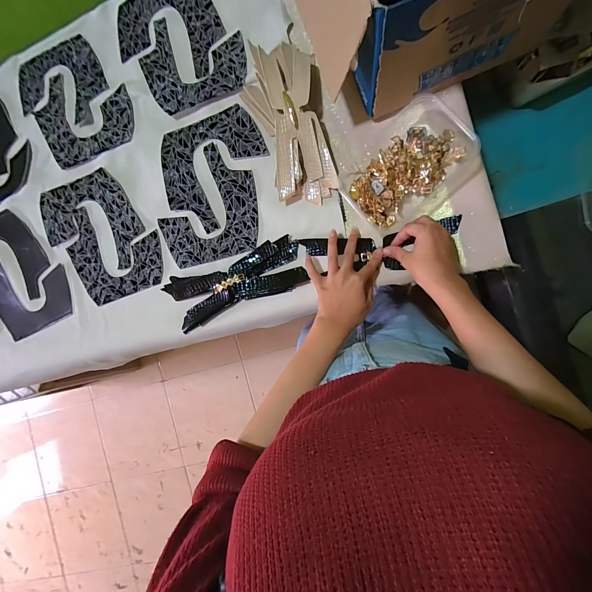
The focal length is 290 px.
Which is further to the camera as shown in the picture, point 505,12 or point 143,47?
point 143,47

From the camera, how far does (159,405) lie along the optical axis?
1.334 metres

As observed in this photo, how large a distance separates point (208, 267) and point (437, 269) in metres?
0.364

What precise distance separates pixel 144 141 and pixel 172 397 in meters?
1.145

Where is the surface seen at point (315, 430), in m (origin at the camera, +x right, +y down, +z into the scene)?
(0.013, 0.092, 0.198)

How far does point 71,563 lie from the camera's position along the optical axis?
1.390 meters

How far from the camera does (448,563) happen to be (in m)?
0.127

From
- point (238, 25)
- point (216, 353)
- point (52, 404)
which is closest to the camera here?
point (238, 25)

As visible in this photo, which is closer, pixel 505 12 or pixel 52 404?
pixel 505 12

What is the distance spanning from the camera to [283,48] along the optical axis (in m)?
0.458

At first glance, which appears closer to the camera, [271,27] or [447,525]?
[447,525]

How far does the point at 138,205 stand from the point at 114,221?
0.060 meters

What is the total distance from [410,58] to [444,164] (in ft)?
0.494

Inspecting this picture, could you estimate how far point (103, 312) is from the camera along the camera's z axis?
556 mm

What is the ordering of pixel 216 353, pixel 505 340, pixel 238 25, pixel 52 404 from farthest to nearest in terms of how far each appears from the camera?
1. pixel 52 404
2. pixel 216 353
3. pixel 238 25
4. pixel 505 340

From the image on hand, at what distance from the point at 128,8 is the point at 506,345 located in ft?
2.582

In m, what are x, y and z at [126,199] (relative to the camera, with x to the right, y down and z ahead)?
(-0.307, -0.176, 0.527)

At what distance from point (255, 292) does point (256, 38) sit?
0.415 meters

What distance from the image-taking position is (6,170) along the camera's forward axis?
1.910 ft

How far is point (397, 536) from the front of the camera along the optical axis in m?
0.137

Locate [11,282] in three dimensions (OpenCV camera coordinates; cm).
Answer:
(-57.1, -2.7, 58.4)

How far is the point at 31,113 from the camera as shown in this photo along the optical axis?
1.790 ft

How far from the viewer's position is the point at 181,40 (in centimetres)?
50.3
